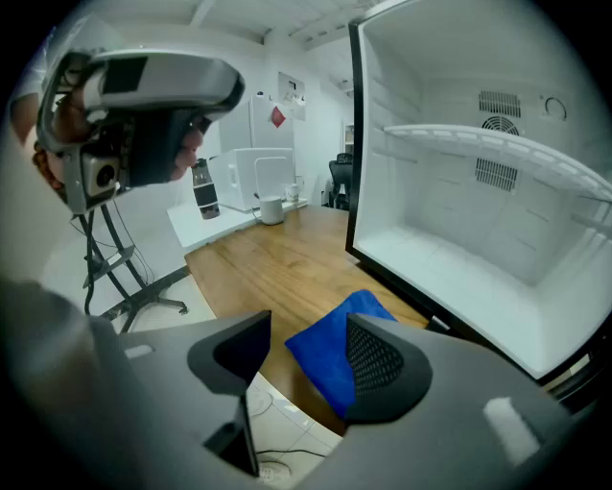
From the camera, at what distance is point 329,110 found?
2042mm

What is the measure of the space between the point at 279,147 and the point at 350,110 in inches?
115.22

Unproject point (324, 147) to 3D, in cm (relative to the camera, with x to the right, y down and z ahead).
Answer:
(33.3, -176.5, 231.1)

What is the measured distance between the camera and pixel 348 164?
201.6cm

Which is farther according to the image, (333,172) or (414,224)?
(333,172)

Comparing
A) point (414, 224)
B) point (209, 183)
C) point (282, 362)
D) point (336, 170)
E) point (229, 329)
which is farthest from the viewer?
point (336, 170)

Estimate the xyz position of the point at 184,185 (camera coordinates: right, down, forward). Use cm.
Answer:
(-109.8, -52.6, 103.2)

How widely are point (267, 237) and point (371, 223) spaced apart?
0.31 meters

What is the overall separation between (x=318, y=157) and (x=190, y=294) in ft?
8.62

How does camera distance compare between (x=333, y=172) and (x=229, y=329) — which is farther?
(x=333, y=172)

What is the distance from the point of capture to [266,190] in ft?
2.01

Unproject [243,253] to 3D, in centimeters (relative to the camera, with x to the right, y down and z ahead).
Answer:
(-17.0, 2.2, 37.5)

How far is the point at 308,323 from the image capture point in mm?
208

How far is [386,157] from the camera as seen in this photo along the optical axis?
21.3 centimetres

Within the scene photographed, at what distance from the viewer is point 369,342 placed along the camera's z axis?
0.07m

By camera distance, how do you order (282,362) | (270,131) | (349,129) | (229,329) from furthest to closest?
(349,129) → (270,131) → (282,362) → (229,329)

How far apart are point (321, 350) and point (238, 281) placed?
8.20 inches

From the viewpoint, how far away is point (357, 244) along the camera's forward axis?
0.29 meters

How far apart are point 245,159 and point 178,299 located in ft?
4.41

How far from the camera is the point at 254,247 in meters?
0.40

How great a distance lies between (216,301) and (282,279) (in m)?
0.14

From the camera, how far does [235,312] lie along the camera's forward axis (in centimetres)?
22.0

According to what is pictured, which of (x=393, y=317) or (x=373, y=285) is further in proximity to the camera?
(x=373, y=285)
